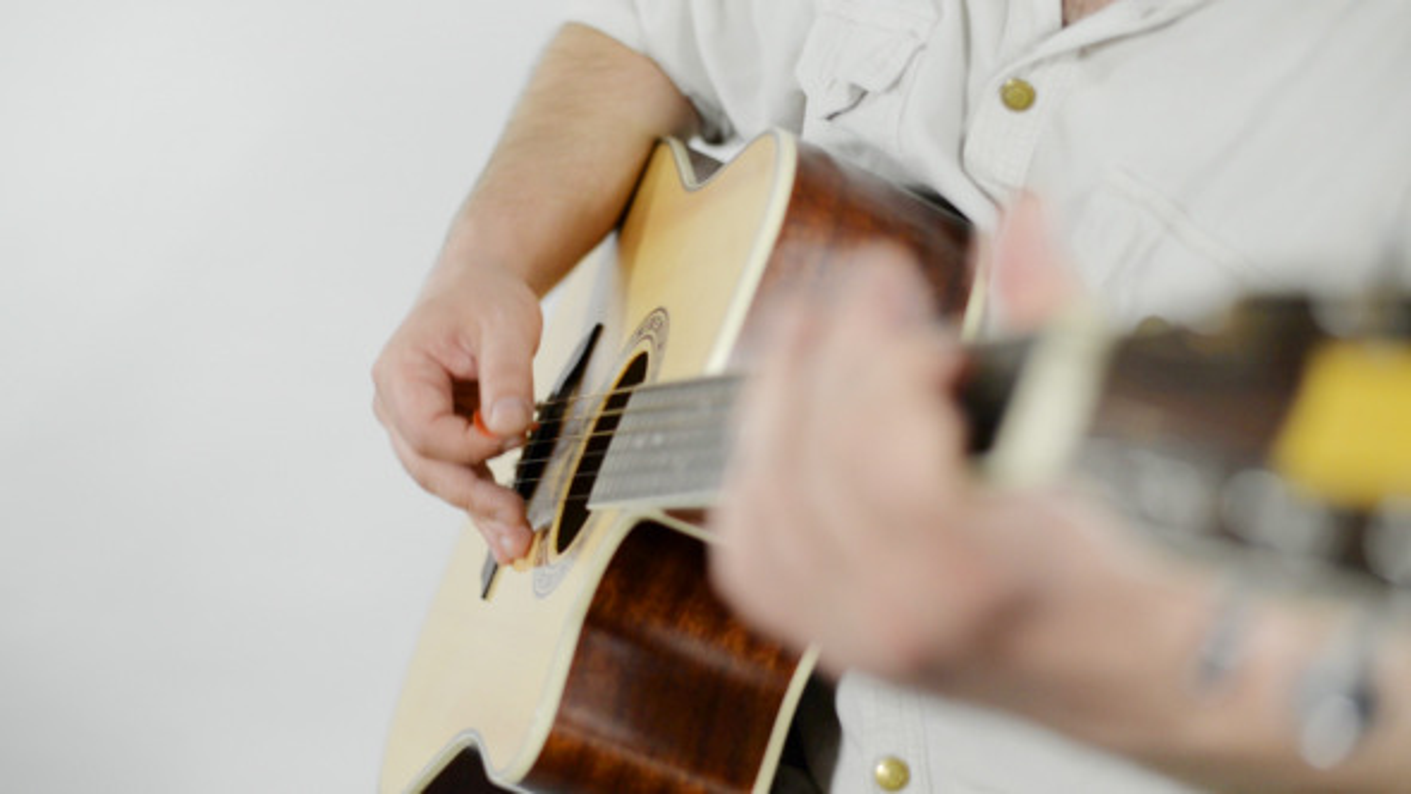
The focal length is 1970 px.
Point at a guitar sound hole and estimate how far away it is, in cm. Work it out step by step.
Location: (596, 455)
Opposite edges: (556, 551), (639, 355)
Size in the image = √((639 − 556)² + (551 − 355)²) = 213 px
Real size ≈ 10.0 cm
Distance = focal length × real size / size in the image = 1970 × 10.0 / 213 = 92.5 cm
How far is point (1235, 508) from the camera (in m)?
0.54
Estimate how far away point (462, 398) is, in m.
1.06
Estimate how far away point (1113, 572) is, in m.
0.55
